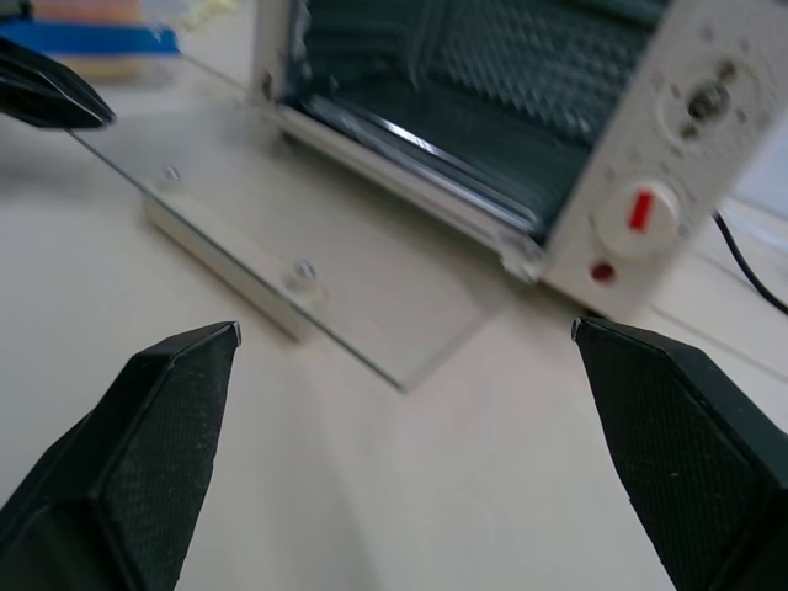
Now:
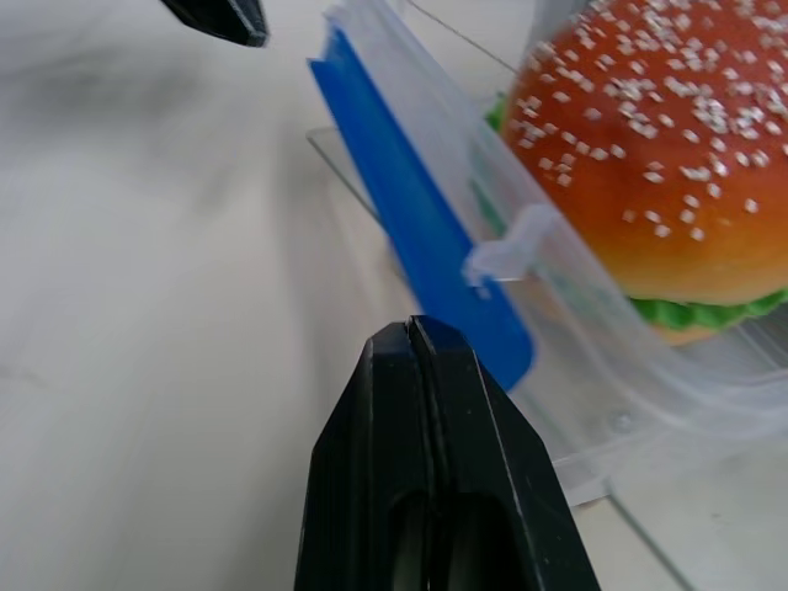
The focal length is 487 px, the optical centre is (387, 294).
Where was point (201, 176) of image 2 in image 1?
out of view
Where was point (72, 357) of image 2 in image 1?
out of view
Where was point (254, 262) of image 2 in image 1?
[36, 246]
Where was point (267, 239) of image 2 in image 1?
[49, 230]
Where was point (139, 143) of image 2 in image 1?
out of view
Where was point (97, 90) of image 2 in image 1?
out of view
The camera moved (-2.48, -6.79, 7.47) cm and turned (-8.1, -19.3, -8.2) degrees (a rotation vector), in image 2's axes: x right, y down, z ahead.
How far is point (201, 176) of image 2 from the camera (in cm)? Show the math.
Same point in image 1: out of view, so can't triangulate
Estimated depth ≈ 24.5 cm
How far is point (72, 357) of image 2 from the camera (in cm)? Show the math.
Same point in image 1: out of view, so can't triangulate
Estimated depth ≈ 17.2 cm
